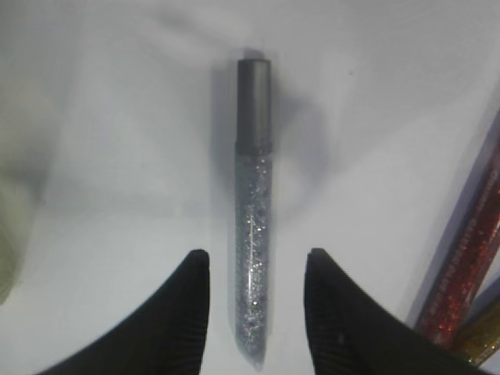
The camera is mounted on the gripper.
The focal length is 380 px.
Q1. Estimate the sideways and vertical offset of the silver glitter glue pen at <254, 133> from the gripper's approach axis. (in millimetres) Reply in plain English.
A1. The alignment correction needed for the silver glitter glue pen at <254, 133> in the end effector's frame is 1 mm to the left and 41 mm up.

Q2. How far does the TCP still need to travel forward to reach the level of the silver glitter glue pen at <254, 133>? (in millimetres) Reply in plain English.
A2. In the gripper's forward direction, the gap from the tips to the silver glitter glue pen at <254, 133> measures 34 mm.

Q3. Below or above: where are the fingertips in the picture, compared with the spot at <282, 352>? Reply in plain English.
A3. In the picture, the fingertips are above the spot at <282, 352>.

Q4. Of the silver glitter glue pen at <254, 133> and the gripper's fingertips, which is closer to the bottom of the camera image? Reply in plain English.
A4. The gripper's fingertips are closer to the bottom edge than the silver glitter glue pen at <254, 133>.

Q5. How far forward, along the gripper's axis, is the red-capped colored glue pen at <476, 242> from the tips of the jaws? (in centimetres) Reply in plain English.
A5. The red-capped colored glue pen at <476, 242> lies ahead of the gripper tips, along the gripper axis, by 3.4 cm.

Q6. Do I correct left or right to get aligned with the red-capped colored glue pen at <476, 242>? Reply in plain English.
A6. For alignment with the red-capped colored glue pen at <476, 242>, the direction of travel is right.

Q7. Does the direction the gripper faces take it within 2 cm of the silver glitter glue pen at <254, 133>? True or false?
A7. false

